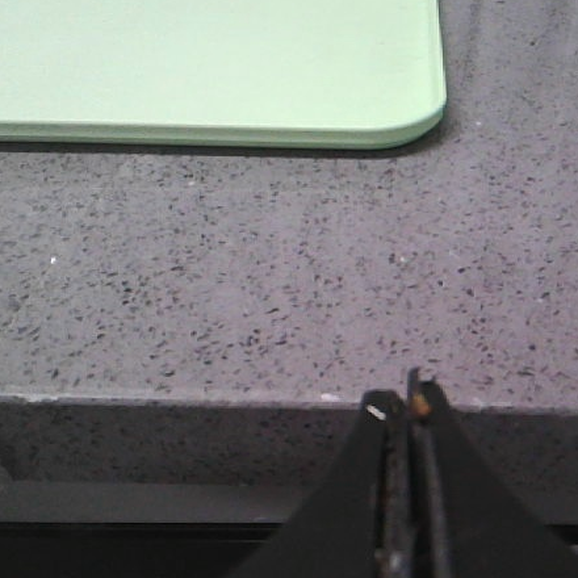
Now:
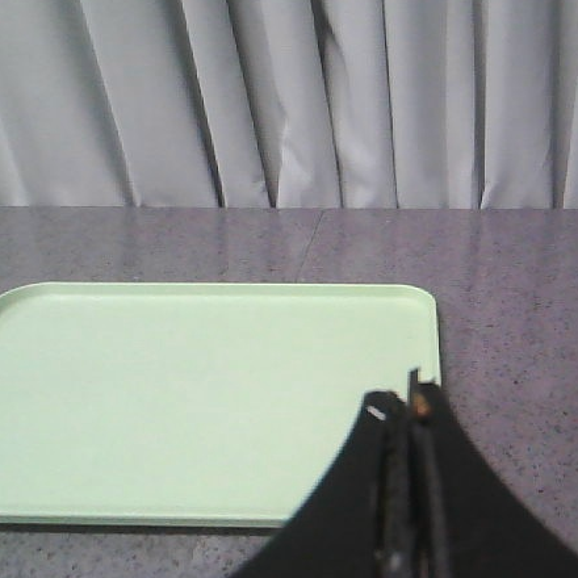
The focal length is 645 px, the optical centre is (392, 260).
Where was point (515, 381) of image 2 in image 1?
[532, 45]
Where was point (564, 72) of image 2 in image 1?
out of view
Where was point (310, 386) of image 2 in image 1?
[277, 42]
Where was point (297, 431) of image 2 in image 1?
[259, 75]
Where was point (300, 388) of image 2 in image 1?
[264, 42]
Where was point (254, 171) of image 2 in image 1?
out of view
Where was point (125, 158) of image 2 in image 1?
out of view
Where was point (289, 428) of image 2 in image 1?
[250, 73]
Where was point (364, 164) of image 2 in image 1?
out of view
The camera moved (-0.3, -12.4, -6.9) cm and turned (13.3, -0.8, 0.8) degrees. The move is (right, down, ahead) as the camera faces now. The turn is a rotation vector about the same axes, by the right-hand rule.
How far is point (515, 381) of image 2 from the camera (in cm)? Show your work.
Same point in image 1: (532, 45)
Lens distortion: small
Without the rotation = (532, 45) rotated by (-13.3, 0.8, -0.8) degrees = (533, 200)
Disparity in y = 200 - 381 = -181 px
Pixels from centre = 200 - 260 = -60 px
Depth = (focal length * move down - pixels from centre * move ahead) / disparity = (645 * (-12.4) - (-60) * (-6.9)) / (-181) = (-7998 - 414) / (-181) = -8412 / (-181) = 46.5 cm
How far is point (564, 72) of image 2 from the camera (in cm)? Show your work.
Same point in image 1: out of view, so can't triangulate
Estimated depth ~ 75.0 cm
